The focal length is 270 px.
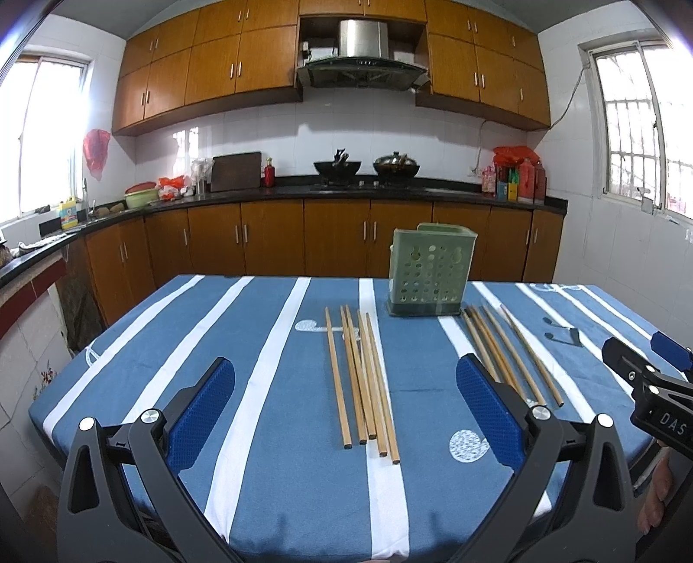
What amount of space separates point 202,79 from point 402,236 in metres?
1.936

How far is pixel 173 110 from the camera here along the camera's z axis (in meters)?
1.340

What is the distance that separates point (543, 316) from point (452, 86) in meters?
1.734

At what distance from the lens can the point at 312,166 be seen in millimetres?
1899

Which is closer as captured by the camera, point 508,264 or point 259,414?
point 259,414

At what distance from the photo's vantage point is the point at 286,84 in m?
1.343

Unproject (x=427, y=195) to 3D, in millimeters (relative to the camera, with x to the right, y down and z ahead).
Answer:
(481, -508, 1474)

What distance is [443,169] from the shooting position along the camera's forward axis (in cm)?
192.9

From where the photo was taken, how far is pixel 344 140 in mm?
1834

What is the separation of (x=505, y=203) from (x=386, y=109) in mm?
1135

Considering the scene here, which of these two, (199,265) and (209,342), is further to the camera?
(199,265)

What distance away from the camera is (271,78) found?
51.91 inches

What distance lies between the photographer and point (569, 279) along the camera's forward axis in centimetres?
150.0

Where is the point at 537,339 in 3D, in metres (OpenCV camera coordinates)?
(0.314, 0.096, 0.349)

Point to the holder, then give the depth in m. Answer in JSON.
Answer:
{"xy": [429, 271], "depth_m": 0.404}

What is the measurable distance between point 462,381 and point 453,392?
189 mm

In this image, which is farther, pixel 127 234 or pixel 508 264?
pixel 508 264

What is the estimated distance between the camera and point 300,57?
1.378 meters
